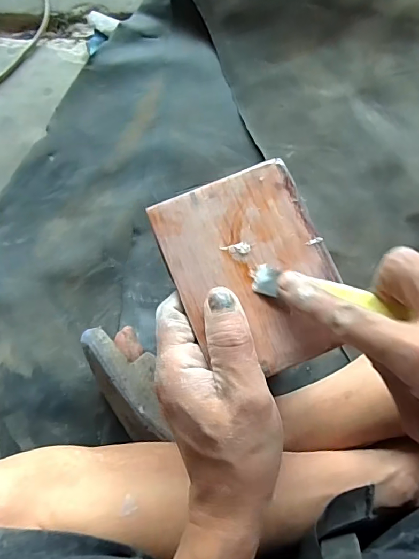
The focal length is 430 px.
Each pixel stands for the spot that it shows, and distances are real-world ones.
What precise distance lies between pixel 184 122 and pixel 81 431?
0.40 meters

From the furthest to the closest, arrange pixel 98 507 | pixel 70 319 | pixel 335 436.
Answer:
pixel 70 319, pixel 335 436, pixel 98 507

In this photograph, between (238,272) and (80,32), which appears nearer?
(238,272)

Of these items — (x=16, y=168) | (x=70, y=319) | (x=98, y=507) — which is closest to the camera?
(x=98, y=507)

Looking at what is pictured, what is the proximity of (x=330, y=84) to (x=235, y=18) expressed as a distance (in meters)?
0.16

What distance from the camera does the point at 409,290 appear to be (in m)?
0.20

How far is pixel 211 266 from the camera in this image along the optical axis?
10.16 inches

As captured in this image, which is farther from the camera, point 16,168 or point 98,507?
point 16,168

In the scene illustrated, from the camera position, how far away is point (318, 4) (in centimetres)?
56.1

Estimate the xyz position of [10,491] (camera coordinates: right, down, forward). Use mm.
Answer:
(-134, 143, 289)

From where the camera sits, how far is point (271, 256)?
0.26m

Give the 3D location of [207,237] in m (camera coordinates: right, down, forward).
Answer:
(-0.001, -0.026, 0.261)

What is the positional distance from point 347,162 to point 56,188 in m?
0.37

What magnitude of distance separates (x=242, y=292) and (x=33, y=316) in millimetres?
340

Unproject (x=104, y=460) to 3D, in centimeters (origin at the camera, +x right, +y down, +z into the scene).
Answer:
(-8.2, 14.1, 33.2)

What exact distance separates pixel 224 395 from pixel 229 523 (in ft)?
0.22

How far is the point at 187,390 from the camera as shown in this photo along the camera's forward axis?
227 millimetres

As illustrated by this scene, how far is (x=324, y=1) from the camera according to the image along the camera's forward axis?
0.56m

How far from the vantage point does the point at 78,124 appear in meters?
0.56

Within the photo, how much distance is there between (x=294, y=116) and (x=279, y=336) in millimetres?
395

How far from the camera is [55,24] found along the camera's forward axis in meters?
0.61

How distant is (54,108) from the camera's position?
573mm

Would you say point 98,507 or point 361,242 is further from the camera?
point 361,242
